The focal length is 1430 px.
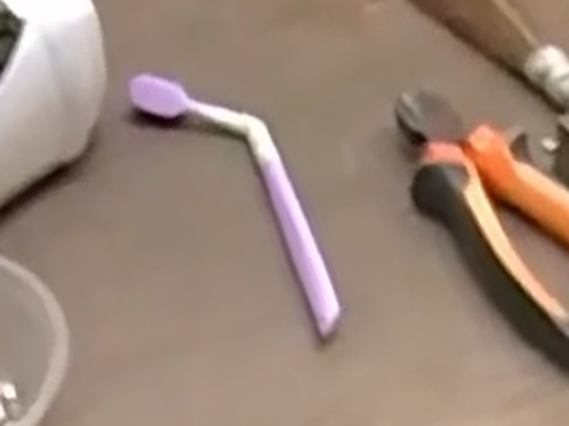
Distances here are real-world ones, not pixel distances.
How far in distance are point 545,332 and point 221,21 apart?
0.237 m

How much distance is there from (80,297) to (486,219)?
0.530 feet

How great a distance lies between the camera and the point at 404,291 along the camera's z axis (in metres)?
0.562

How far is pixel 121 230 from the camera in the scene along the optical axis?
596 mm

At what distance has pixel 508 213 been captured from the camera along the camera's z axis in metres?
0.593

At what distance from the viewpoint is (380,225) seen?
1.921 feet

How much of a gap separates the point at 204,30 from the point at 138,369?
0.199m

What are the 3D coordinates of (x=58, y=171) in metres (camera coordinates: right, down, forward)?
(-0.096, -0.018, 0.603)

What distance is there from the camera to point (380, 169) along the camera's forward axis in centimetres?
60.9

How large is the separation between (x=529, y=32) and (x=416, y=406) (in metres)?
0.211

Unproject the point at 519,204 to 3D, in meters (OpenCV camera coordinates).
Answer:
(0.093, -0.004, 0.589)

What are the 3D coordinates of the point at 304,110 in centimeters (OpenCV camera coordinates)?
(0.9, -4.6, 65.0)

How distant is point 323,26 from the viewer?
2.278ft

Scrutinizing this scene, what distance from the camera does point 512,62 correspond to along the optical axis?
659 millimetres

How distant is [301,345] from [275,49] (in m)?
0.187

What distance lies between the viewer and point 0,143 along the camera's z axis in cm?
56.8

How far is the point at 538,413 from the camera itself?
51.6 centimetres
